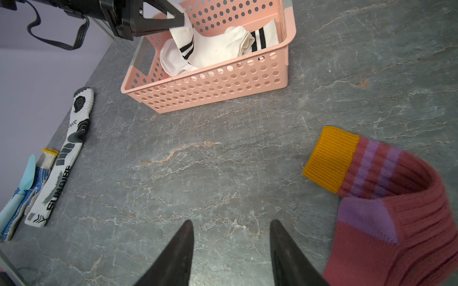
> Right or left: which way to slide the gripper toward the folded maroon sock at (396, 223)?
right
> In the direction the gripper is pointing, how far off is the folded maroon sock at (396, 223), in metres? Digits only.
0.037
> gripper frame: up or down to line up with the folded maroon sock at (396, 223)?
down
